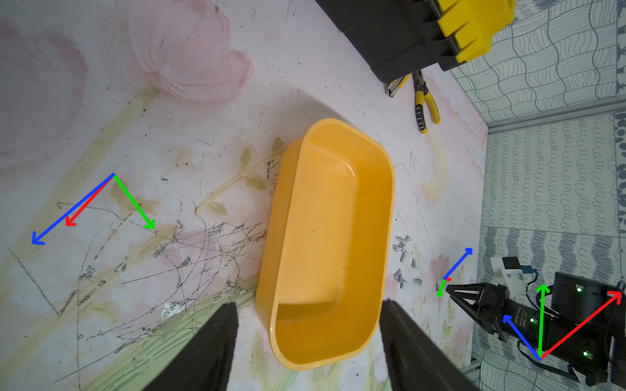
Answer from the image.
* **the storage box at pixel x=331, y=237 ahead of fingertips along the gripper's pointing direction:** 19.4 cm.
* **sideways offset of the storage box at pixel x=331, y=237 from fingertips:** Right: 3.3 cm.
